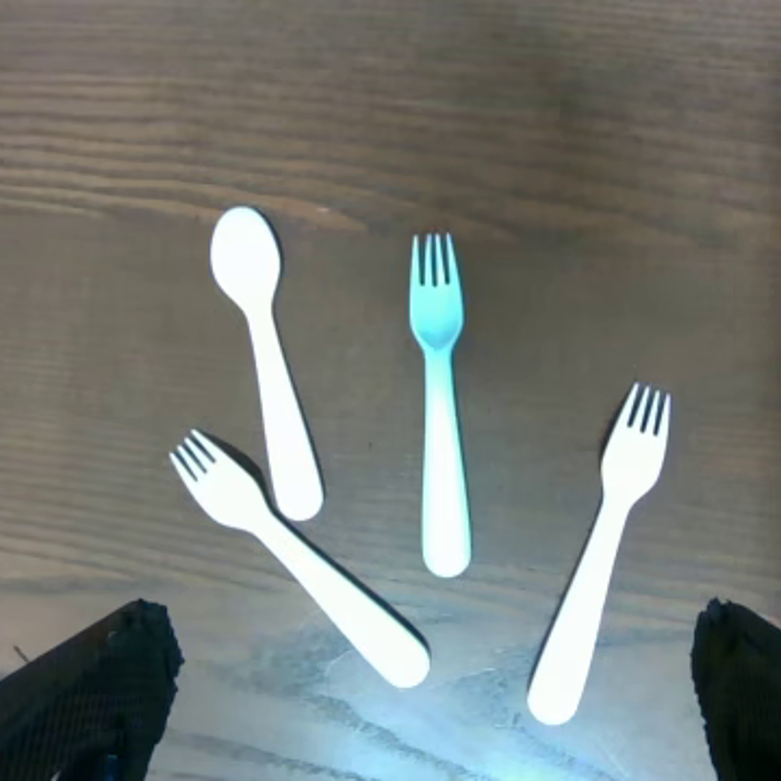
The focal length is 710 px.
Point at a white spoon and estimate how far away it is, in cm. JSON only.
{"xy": [244, 252], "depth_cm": 35.3}
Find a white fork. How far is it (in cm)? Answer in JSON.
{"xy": [634, 452], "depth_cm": 32.4}
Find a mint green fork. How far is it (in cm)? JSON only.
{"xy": [437, 300], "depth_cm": 34.0}
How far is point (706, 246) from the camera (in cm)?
34.1
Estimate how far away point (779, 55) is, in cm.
35.1
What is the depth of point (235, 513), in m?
0.334
